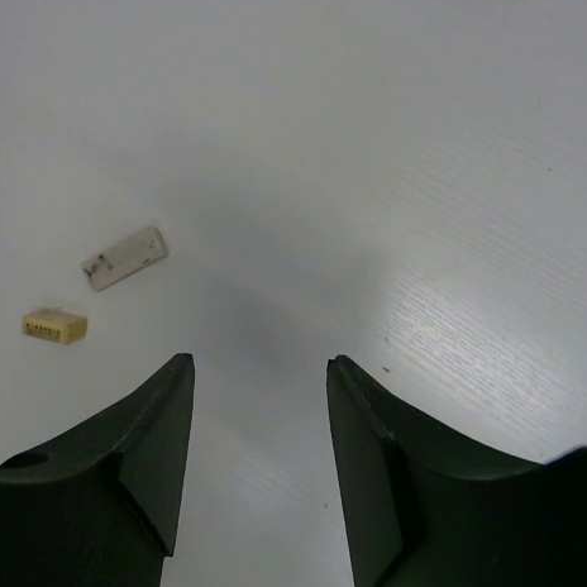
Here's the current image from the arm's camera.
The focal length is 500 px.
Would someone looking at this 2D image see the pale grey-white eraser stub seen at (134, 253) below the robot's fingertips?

no

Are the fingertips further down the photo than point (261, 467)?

no

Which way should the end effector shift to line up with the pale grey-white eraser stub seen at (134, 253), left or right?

left

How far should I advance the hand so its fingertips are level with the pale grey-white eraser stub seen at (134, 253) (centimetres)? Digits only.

14.1

